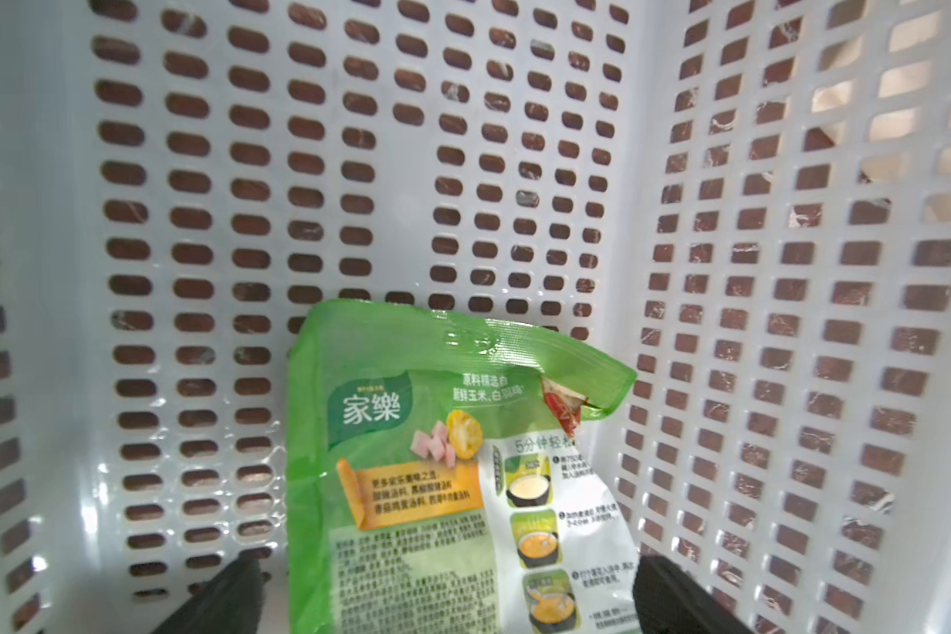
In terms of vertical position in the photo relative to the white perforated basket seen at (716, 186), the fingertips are further down.
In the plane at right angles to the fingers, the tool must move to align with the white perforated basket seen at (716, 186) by 9.5cm right and 7.4cm up.
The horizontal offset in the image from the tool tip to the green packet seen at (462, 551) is 0.4cm right.
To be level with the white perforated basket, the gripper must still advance 8.6cm.
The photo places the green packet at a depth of 12.0cm.
